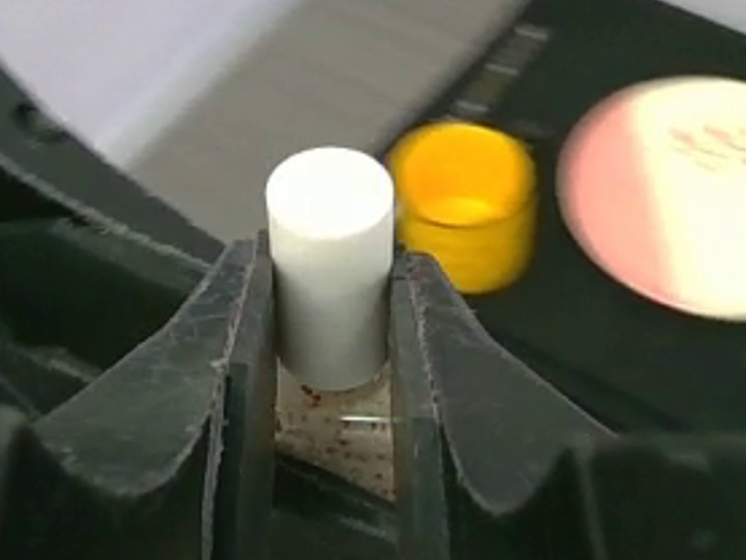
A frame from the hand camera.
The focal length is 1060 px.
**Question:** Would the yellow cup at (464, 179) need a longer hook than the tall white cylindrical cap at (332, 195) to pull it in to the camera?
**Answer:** Yes

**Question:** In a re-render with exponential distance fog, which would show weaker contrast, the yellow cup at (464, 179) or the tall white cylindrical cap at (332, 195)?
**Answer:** The yellow cup

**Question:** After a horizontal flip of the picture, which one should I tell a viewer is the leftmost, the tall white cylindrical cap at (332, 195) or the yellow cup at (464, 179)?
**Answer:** The yellow cup

